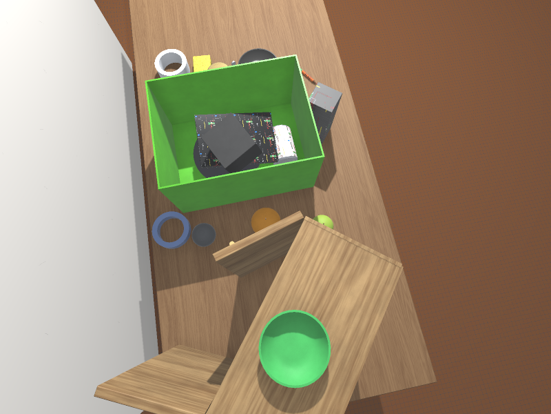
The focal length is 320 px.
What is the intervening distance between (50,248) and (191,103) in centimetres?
54.5

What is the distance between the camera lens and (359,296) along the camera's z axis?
49.5 centimetres

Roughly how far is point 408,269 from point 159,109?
4.245ft

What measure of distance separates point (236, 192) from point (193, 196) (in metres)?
0.12

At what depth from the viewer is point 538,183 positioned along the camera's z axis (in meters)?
1.67

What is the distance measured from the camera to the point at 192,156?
1009 mm

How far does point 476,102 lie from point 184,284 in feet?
5.99

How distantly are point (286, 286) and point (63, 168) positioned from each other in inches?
33.18

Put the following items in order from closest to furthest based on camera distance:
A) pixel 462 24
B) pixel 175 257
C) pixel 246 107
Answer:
1. pixel 175 257
2. pixel 246 107
3. pixel 462 24

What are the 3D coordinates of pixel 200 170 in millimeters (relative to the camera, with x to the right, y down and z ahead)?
(-227, -110, 981)

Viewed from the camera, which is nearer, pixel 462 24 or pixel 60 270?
pixel 60 270

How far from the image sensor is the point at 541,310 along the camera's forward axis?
4.936 ft

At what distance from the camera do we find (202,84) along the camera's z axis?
2.896 feet

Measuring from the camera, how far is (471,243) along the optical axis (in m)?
1.59

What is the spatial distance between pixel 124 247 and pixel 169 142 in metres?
0.57

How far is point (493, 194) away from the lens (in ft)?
5.43

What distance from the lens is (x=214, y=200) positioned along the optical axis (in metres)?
0.91

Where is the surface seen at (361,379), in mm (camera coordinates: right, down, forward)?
(225, 452, 845)

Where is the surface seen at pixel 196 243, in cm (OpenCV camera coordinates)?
(-21.8, 10.0, 89.1)

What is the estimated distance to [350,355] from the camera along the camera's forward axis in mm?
473

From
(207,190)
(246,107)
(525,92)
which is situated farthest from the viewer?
(525,92)

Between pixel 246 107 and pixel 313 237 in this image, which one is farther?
pixel 246 107

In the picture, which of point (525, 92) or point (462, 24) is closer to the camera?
point (525, 92)
